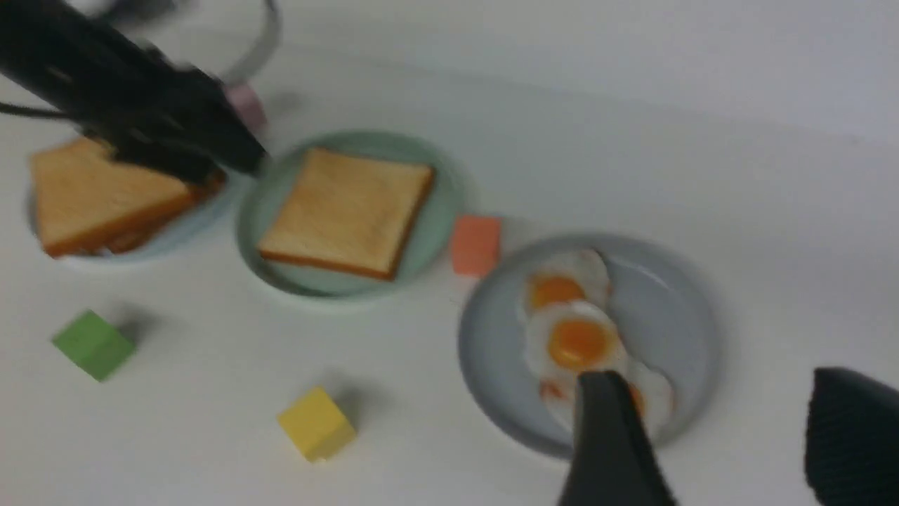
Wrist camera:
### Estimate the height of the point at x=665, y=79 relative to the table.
~33mm

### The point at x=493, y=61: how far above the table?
~20mm

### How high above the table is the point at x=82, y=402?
~0mm

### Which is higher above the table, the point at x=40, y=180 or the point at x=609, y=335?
The point at x=40, y=180

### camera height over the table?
~430mm

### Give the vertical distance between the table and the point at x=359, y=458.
~0mm

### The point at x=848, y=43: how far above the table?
~95mm

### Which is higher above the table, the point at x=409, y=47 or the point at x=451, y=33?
The point at x=451, y=33

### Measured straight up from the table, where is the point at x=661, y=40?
~74mm

